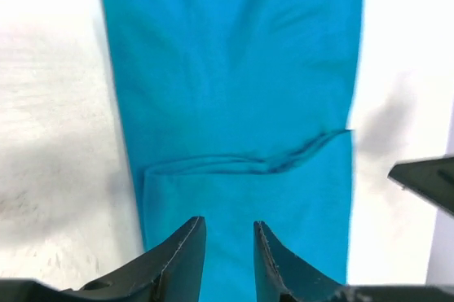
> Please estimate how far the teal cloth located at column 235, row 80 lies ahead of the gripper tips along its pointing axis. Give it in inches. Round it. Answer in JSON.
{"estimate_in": 4}
